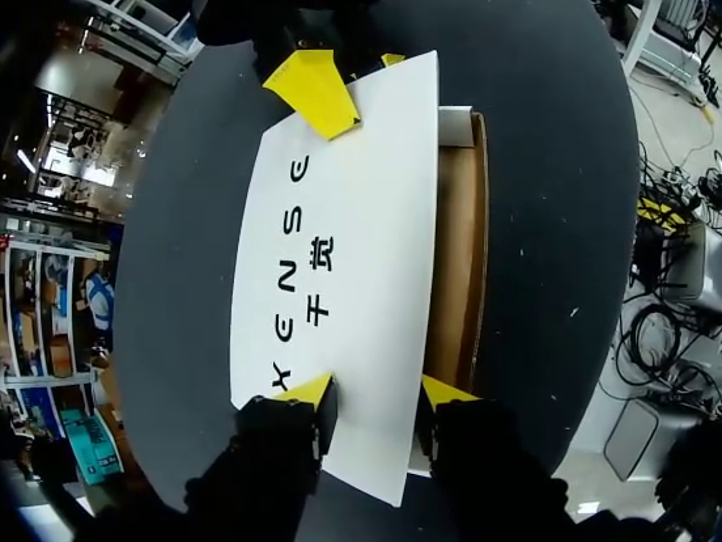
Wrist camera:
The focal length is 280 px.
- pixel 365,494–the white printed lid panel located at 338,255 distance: 18 cm.
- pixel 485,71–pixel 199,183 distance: 30 cm.
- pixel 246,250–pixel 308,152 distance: 7 cm.
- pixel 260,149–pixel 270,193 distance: 4 cm.
